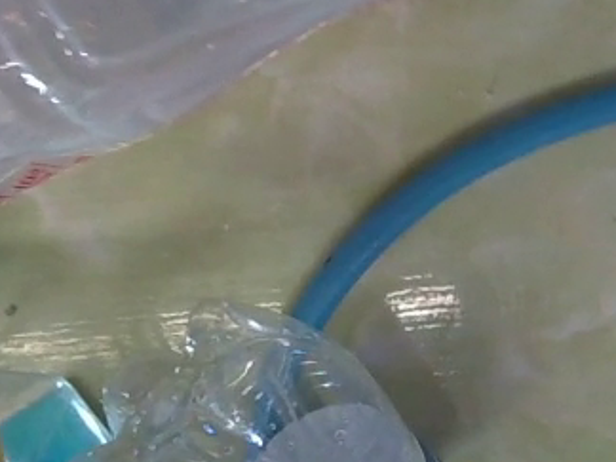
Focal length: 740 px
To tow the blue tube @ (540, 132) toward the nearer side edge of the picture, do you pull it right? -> Yes.
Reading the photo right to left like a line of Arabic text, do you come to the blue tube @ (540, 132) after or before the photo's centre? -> Before.
